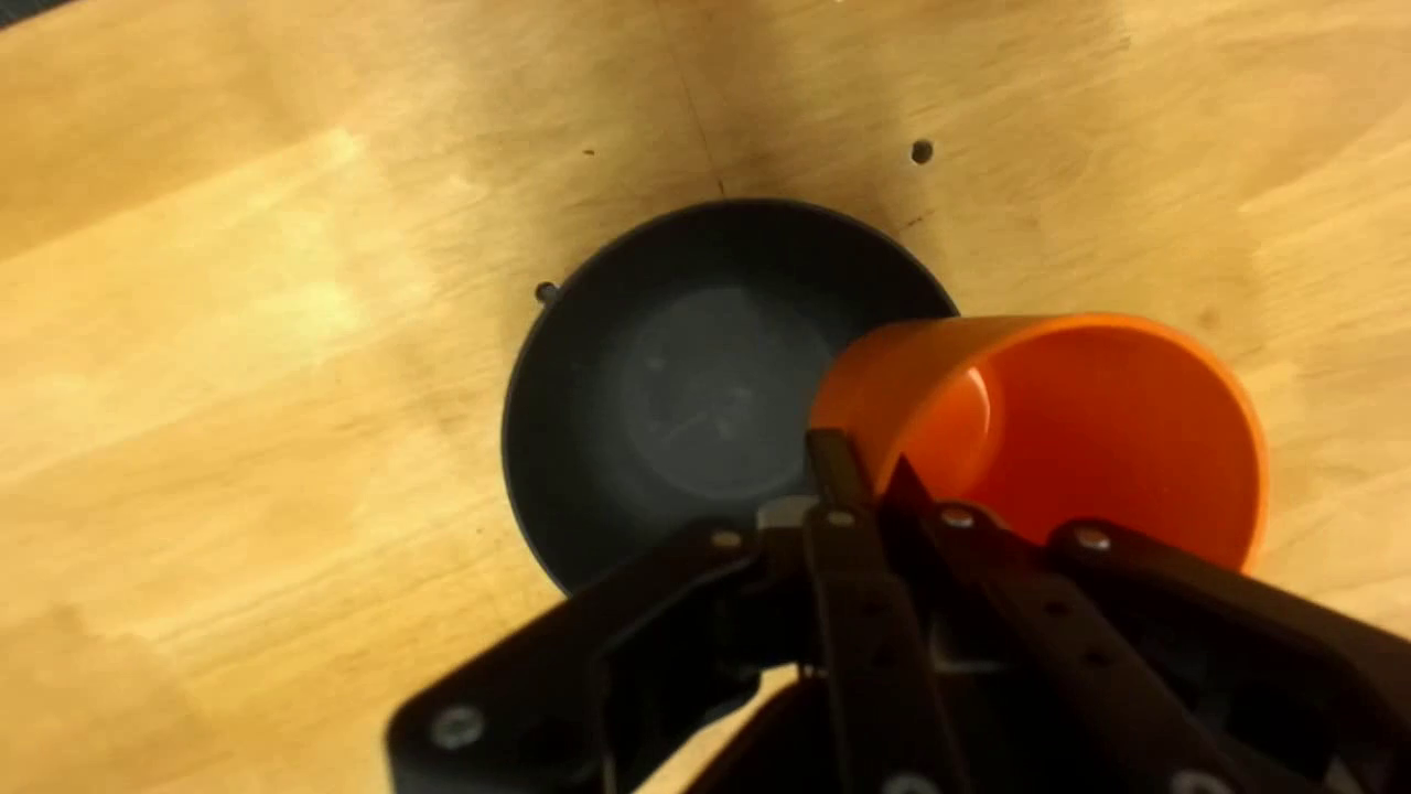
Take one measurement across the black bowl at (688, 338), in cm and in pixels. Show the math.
Physical size: about 16.3 cm
Edge pixels: (507, 487), (905, 251)
Size in pixels = sqrt((905 - 507)^2 + (487 - 251)^2) = 463 px
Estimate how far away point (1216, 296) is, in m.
0.357
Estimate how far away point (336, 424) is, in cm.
34.3
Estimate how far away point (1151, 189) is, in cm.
33.9
